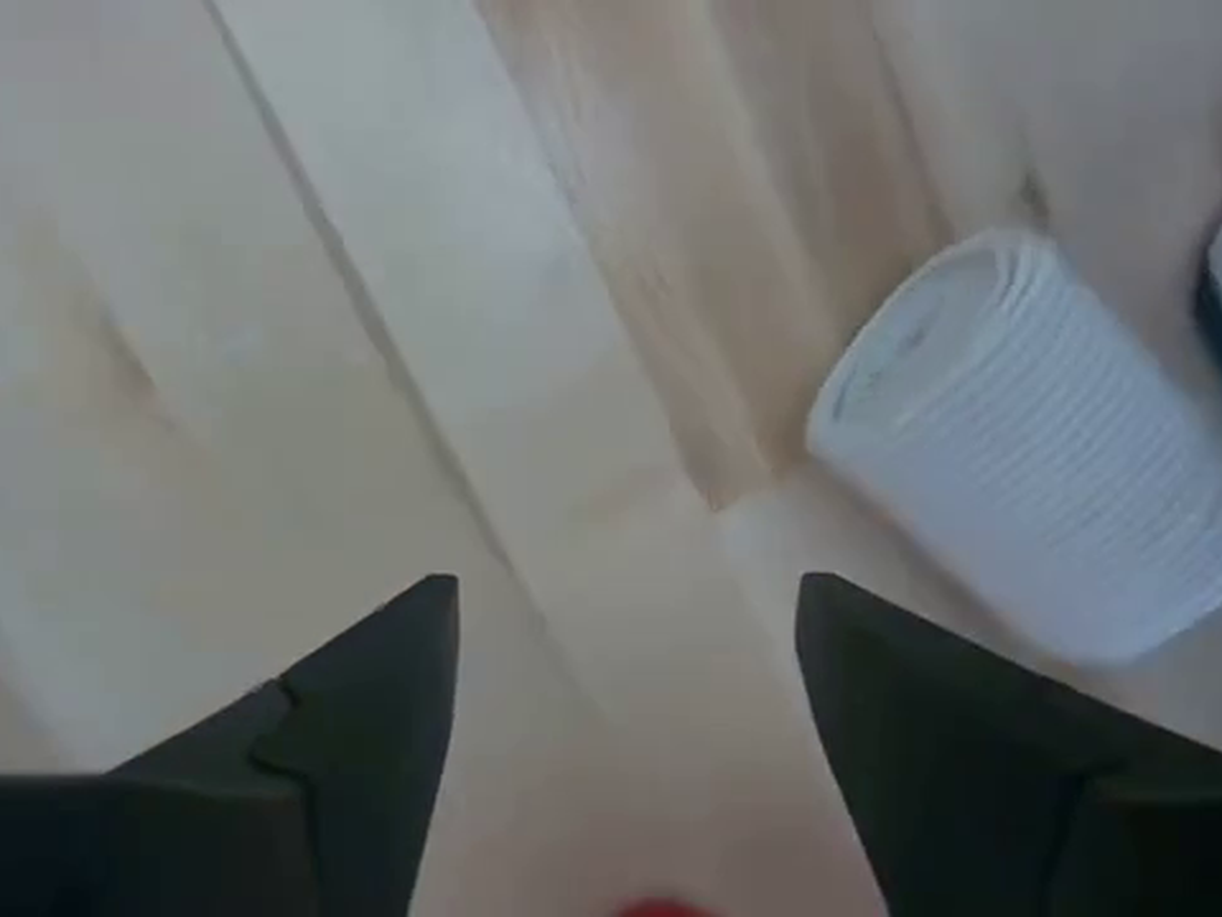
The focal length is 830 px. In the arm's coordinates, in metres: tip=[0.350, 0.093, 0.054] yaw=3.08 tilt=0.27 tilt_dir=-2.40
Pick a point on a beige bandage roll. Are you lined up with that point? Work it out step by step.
Beige bandage roll: pixel (1045, 447)
Where the gripper would land: (538, 496)
Offset right in the picture ~ 0.092 m
Offset up in the picture ~ 0.014 m
Picture right, in the arm's axes = (cos(yaw), sin(yaw)) = (cos(3.08), sin(3.08)) = (-0.998, 0.062)
Picture up, in the arm's axes = (-sin(yaw), cos(yaw)) = (-0.062, -0.998)
Move = offset right * picture right + offset up * picture up = 0.092 * (-0.998, 0.062) + 0.014 * (-0.062, -0.998) = (-0.093, -0.008) m
Goal = tip + move = (0.350, 0.093) + (-0.093, -0.008) = (0.257, 0.085) m
Distance to move = sqrt((-0.093)**2 + (-0.008)**2) = 0.093 m
Lined up (within 0.02 m)? 0.093 >= 0.02, so no
